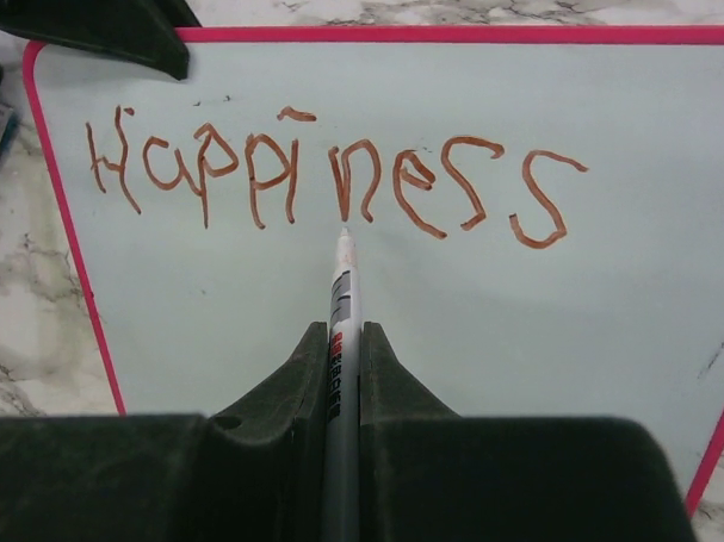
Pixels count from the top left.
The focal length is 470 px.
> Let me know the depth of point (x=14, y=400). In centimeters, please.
39.9
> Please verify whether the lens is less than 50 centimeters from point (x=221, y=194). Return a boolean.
true
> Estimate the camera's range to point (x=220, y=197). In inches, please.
9.0
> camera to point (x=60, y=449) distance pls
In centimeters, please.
3.4
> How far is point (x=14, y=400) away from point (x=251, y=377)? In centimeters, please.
27.5
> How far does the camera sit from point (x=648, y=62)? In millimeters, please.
160
